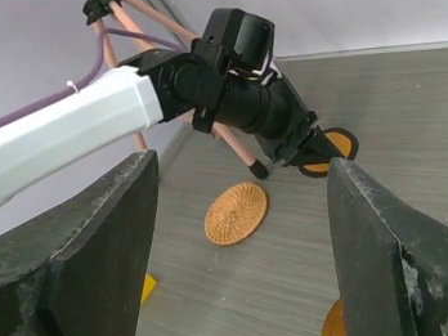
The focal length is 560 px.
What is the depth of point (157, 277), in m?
0.751
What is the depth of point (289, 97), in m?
0.652
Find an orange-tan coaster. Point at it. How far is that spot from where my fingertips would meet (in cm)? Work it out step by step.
Where the fingertips would meet: at (237, 169), depth ~ 14.9 cm
Orange-tan coaster: at (236, 213), depth ~ 75.0 cm
Ahead = object depth - fingertip depth = 75.0 - 14.9 = 60.1 cm
Right of the fingertips ~ -1.5 cm
Down from the fingertips ~ 12.7 cm
Total distance = sqrt(ahead**2 + right**2 + down**2) = sqrt(60.1**2 + (-1.5)**2 + 12.7**2) = 61.4 cm
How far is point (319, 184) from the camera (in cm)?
70.7
